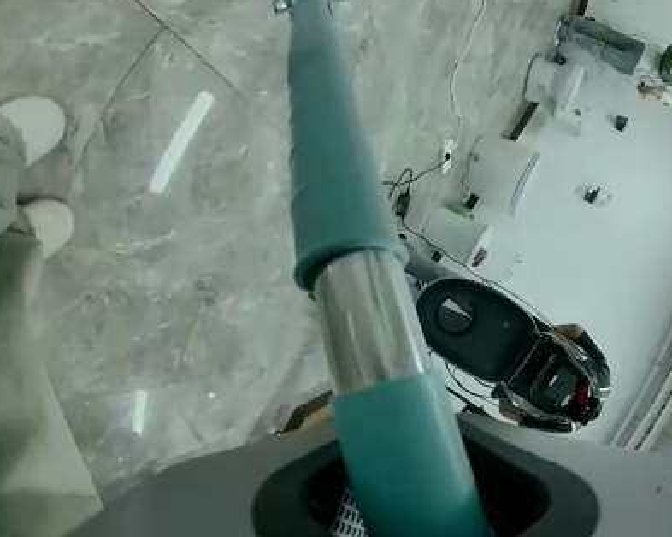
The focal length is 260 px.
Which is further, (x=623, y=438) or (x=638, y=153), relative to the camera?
(x=638, y=153)

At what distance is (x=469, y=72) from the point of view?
1.025 meters

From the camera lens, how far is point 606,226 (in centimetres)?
160.8

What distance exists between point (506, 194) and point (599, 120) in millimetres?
1956

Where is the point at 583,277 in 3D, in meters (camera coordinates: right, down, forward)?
(2.271, 0.045, 1.681)

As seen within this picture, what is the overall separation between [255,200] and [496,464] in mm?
735

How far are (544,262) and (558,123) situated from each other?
1596 mm

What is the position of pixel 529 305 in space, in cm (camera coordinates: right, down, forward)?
(177.2, 32.9, 192.8)

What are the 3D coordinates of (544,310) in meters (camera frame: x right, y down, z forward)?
(1.904, 0.374, 1.846)

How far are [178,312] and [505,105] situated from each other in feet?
8.087

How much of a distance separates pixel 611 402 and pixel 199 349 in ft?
10.457

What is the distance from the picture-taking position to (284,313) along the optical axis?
1.067 meters

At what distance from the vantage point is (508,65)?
4.122 feet

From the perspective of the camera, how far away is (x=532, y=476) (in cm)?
4.4

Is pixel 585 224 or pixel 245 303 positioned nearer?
pixel 245 303

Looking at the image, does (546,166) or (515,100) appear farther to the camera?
(546,166)

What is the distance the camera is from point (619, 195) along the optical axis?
1548mm

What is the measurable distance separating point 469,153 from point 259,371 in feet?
6.260

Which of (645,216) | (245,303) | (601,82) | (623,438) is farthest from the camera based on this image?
(601,82)

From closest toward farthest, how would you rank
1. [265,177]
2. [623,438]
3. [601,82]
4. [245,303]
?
[265,177], [245,303], [623,438], [601,82]

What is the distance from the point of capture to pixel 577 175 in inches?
71.63

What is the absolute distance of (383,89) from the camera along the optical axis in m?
0.768

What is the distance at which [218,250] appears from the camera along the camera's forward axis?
2.274 ft
